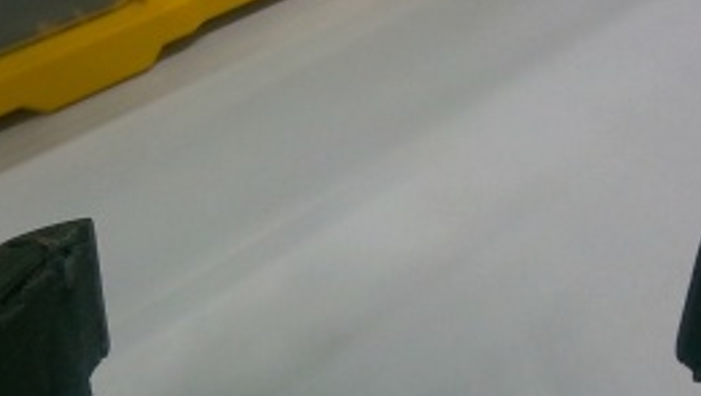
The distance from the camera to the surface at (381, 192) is 21 cm.
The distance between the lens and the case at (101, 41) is 25 cm.
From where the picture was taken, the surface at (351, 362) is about 17 cm away.
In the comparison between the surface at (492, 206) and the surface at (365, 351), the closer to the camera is the surface at (365, 351).
